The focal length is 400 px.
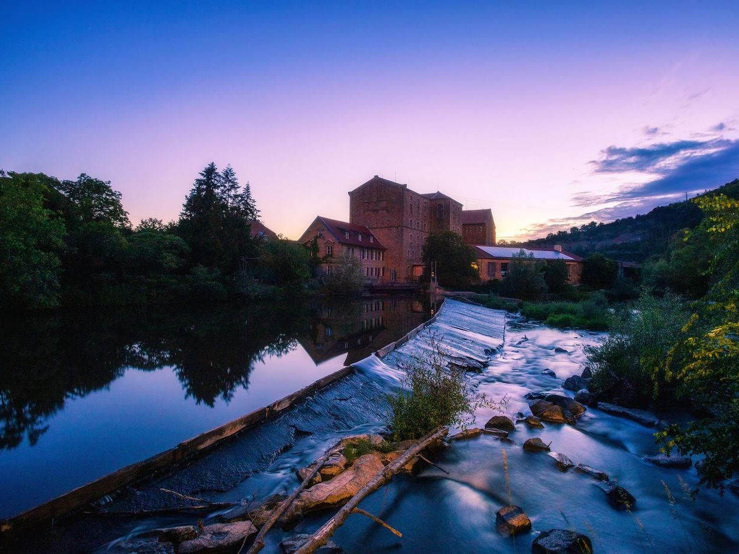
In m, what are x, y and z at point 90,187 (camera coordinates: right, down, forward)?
(-27.96, -8.95, 40.66)

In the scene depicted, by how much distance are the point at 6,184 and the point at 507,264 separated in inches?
1848

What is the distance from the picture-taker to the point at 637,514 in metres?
5.11

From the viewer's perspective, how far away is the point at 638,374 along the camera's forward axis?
9.50 metres

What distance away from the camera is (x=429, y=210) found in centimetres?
6146

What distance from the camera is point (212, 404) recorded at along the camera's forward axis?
32.5ft

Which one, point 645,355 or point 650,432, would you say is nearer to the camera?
point 645,355

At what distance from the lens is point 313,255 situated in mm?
48040

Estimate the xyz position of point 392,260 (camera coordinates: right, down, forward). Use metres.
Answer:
(3.24, -2.24, 55.27)

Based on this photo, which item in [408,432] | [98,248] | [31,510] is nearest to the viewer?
[31,510]

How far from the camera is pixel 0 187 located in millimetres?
24426

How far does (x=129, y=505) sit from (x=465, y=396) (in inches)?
233

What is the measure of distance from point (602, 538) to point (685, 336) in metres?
6.75

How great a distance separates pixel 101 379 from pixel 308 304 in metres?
22.5

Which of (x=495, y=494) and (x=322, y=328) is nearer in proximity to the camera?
(x=495, y=494)

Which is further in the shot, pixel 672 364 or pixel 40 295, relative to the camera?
pixel 40 295

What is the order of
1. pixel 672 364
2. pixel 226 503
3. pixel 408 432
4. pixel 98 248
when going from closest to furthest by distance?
1. pixel 226 503
2. pixel 408 432
3. pixel 672 364
4. pixel 98 248

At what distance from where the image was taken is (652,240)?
70080mm

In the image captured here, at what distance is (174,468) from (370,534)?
312 centimetres

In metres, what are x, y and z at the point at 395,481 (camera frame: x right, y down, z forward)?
(0.39, 3.07, 5.92)

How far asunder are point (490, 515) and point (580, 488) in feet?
5.34

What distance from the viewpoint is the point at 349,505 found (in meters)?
4.43

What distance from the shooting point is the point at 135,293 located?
31769mm
